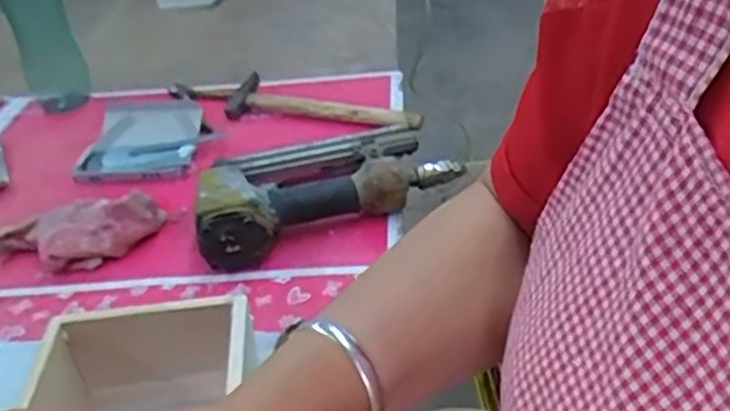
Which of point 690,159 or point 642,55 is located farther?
point 642,55

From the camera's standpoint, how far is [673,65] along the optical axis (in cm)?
22.6

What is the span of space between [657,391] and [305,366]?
0.150 m

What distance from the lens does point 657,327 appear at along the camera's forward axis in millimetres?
211

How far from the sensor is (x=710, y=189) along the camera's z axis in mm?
206

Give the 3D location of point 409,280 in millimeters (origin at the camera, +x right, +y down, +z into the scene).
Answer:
(22, 38, 362)

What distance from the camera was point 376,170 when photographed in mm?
668

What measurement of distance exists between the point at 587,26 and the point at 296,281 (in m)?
0.389

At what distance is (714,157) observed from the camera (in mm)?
206

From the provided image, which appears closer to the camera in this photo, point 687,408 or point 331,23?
point 687,408

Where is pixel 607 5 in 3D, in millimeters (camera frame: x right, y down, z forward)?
(92, -76, 276)

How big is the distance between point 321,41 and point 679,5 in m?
0.944

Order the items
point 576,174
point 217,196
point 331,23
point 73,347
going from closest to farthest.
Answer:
point 576,174 < point 73,347 < point 217,196 < point 331,23

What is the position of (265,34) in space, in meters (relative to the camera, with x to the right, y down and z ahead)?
(-0.163, -0.281, 1.178)

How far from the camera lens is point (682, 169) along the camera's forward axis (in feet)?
0.708

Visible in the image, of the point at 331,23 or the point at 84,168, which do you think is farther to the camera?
the point at 331,23

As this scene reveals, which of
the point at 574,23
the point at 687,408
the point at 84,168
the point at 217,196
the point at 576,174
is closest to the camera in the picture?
the point at 687,408

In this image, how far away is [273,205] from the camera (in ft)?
2.113

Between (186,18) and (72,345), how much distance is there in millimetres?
1012

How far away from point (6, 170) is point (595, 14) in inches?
29.42

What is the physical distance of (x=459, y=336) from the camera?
343mm

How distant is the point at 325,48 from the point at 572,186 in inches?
34.55

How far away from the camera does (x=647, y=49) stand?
0.778ft
